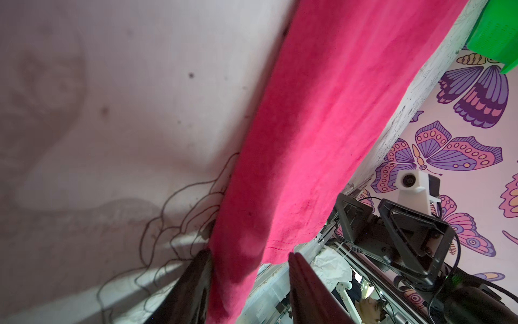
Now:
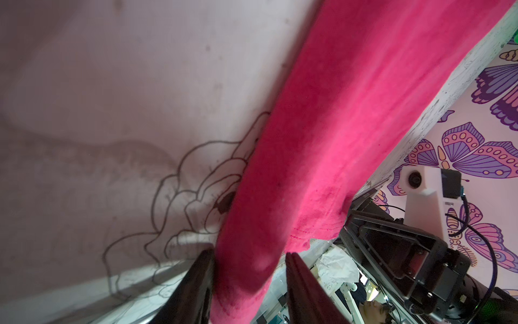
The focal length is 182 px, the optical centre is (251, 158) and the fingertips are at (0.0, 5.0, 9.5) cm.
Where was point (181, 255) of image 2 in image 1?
[169, 281]
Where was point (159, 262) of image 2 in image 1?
[149, 291]
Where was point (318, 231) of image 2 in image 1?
[302, 239]
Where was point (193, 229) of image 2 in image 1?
[180, 257]
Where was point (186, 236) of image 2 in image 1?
[173, 265]
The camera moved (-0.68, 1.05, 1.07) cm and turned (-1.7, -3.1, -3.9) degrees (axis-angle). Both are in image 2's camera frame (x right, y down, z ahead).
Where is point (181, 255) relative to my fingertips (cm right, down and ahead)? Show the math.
Match in image 1: (169, 281)
Lens distortion: small, but non-square pixels can throw off triangulation
Estimated depth ≈ 8.4 cm
Right of the camera ≈ -3.3 cm
Down from the camera ≈ 4.2 cm
Offset = (right, down, depth) − fingertips = (-3.3, 4.2, 8.4) − (0.0, 5.0, 9.5) = (-3.3, -0.8, -1.1) cm
If I closed now, would that point be between the fingertips? maybe
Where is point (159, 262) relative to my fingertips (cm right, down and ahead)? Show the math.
Match in image 1: (149, 291)
Lens distortion: small, but non-square pixels can throw off triangulation
Estimated depth ≈ 7.7 cm
Right of the camera ≈ -3.9 cm
Down from the camera ≈ 4.1 cm
Offset = (right, down, depth) − fingertips = (-3.9, 4.1, 7.7) − (0.0, 5.0, 9.5) = (-3.9, -0.9, -1.8) cm
If I closed now, would that point be between the fingertips? maybe
